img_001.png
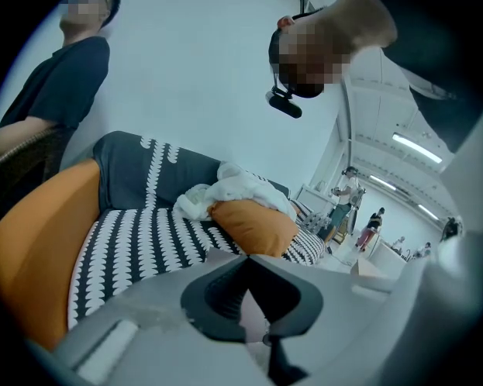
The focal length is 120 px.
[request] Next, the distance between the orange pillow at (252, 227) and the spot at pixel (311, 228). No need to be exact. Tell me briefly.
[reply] approx 91 centimeters
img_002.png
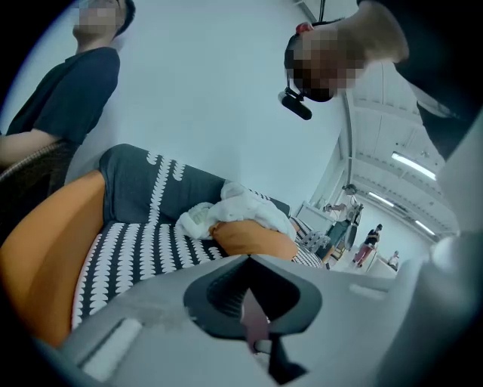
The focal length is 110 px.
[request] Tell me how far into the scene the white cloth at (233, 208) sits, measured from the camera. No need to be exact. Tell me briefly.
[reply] The camera is 54 centimeters from the white cloth at (233, 208).
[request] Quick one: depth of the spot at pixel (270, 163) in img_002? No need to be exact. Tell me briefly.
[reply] Roughly 88 centimeters.
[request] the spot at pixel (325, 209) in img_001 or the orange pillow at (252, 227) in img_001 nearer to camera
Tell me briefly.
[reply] The orange pillow at (252, 227) in img_001 is nearer.
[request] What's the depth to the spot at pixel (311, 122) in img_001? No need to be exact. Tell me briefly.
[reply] 110 centimeters from the camera.
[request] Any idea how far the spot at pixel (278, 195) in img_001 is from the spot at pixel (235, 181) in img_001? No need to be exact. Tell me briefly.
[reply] ~31 centimeters
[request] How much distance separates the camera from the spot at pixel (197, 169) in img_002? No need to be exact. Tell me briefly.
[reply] About 56 centimeters from the camera.
